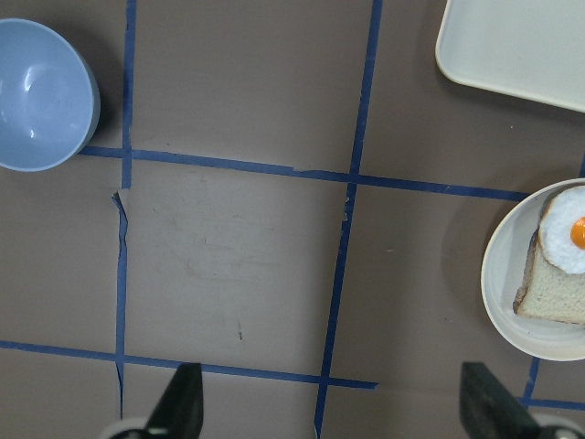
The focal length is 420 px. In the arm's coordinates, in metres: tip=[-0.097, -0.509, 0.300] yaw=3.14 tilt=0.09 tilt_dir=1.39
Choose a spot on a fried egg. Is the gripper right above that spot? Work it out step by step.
Fried egg: at (561, 230)
Going straight down, the gripper lands at: (311, 219)
Gap right in the picture ≈ 0.254 m
Gap up in the picture ≈ -0.009 m
Picture right, in the arm's axes = (cos(yaw), sin(yaw)) = (cos(3.14), sin(3.14)) = (-1.000, 0.002)
Picture up, in the arm's axes = (-sin(yaw), cos(yaw)) = (-0.002, -1.000)
Move = gap right · picture right + gap up · picture up = 0.254 · (-1.000, 0.002) + (-0.009) · (-0.002, -1.000) = (-0.254, 0.010) m
Target = tip + move = (-0.097, -0.509) + (-0.254, 0.010) = (-0.351, -0.499) m
Length of the move = √((-0.254)² + 0.010²) = 0.254 m
Lined up (within 0.02 m)? 0.254 ≥ 0.02, so no
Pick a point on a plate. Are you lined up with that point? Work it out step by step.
Plate: at (549, 340)
Going straight down, the gripper lands at: (311, 219)
Gap right in the picture ≈ 0.267 m
Gap up in the picture ≈ -0.139 m
Picture right, in the arm's axes = (cos(yaw), sin(yaw)) = (cos(3.14), sin(3.14)) = (-1.000, 0.002)
Picture up, in the arm's axes = (-sin(yaw), cos(yaw)) = (-0.002, -1.000)
Move = gap right · picture right + gap up · picture up = 0.267 · (-1.000, 0.002) + (-0.139) · (-0.002, -1.000) = (-0.267, 0.140) m
Target = tip + move = (-0.097, -0.509) + (-0.267, 0.140) = (-0.364, -0.369) m
Length of the move = √((-0.267)² + 0.140²) = 0.301 m
Lined up (within 0.02 m)? 0.301 ≥ 0.02, so no
